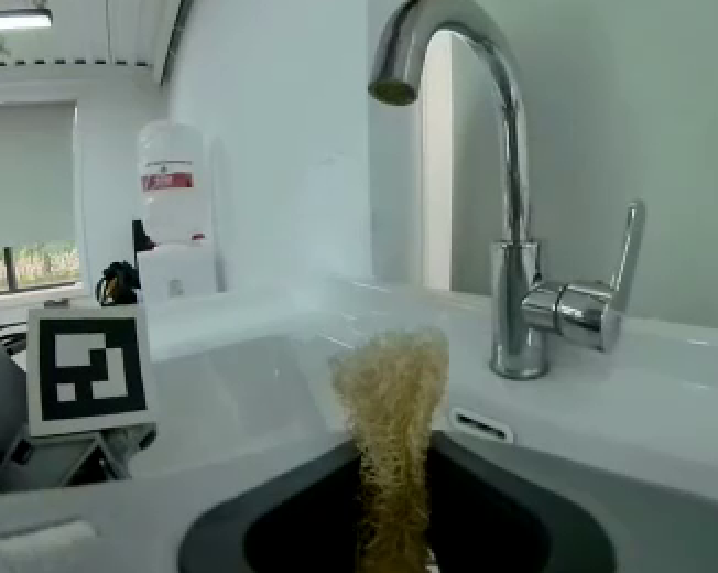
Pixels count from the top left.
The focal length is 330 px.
pixel (401, 104) distance to camera (millimetres)	143
the chrome faucet at pixel (518, 307) distance to camera (millimetres)	230
the scrubber at pixel (393, 461) distance to camera (millimetres)	89
